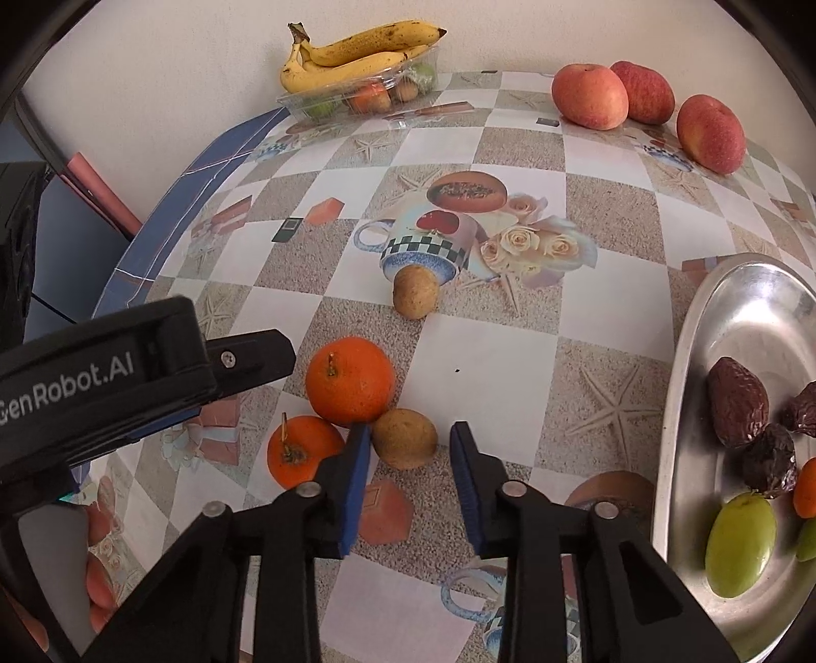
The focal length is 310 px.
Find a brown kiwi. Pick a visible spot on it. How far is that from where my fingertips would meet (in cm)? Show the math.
Where the fingertips would meet: at (409, 436), depth: about 12.9 cm
Brown kiwi: at (405, 437), depth: about 11.6 cm
Ahead = object depth - fingertip depth = 11.6 - 12.9 = -1.3 cm
Right of the fingertips: about -0.2 cm
Down from the fingertips: about -0.4 cm
Straight-line distance = sqrt(ahead^2 + right^2 + down^2) = sqrt((-1.3)^2 + (-0.2)^2 + (-0.4)^2) = 1.4 cm
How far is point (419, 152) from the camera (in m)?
0.215
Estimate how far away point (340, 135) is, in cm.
26.6
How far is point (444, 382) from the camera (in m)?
0.143
